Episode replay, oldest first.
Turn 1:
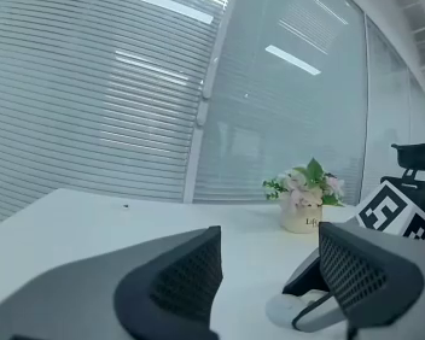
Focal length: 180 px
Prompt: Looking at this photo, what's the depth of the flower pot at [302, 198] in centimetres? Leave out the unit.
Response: 41.1

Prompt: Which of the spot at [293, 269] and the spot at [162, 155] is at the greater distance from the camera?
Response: spot at [162, 155]

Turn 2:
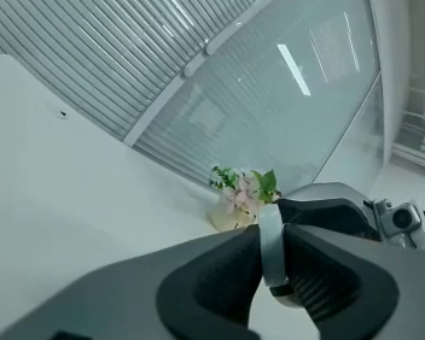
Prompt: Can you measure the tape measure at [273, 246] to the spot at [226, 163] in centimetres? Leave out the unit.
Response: 65.3

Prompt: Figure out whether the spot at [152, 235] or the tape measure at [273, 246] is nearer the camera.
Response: tape measure at [273, 246]

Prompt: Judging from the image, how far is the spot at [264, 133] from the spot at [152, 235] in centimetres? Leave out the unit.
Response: 61.6

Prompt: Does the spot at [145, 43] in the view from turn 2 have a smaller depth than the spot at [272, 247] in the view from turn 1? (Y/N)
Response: N

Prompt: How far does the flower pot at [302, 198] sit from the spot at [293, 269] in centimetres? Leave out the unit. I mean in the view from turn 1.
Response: 17.9

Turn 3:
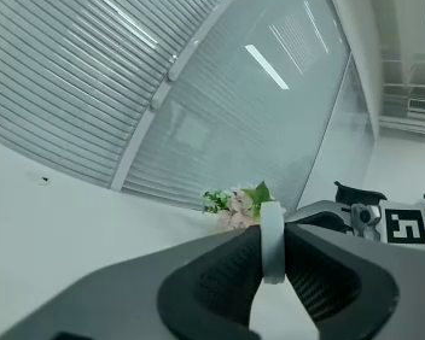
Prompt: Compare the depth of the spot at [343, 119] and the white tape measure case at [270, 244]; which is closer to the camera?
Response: white tape measure case at [270, 244]

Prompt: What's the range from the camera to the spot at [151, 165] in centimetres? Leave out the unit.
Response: 60.5

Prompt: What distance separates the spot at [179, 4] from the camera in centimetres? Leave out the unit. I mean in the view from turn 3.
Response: 44.9

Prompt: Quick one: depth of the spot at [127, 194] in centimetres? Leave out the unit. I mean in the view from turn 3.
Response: 55.6

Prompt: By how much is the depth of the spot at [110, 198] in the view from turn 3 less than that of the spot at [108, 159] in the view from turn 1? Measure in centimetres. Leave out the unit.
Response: 8.9

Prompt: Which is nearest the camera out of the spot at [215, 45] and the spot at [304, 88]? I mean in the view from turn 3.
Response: spot at [215, 45]

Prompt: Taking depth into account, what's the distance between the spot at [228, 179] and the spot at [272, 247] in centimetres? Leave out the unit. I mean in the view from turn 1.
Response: 34.7

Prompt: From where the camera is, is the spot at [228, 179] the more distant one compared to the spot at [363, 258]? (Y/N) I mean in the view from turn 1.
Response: Y

